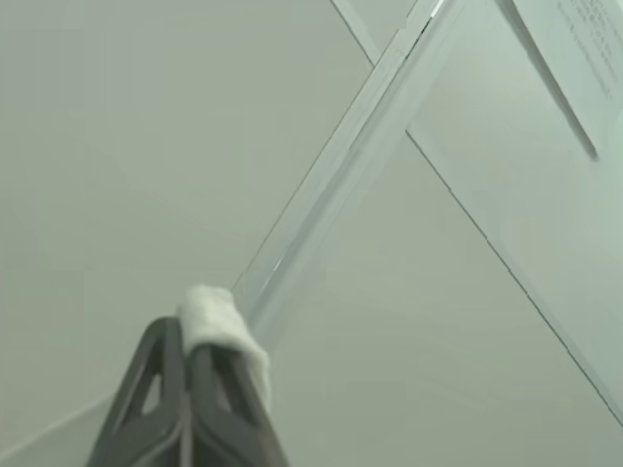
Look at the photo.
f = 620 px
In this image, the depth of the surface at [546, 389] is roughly 81 cm.
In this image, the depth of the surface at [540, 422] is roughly 81 cm.
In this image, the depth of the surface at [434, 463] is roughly 70 cm.
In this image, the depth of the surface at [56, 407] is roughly 43 cm.
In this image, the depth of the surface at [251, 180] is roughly 54 cm.
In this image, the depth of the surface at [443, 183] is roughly 68 cm.
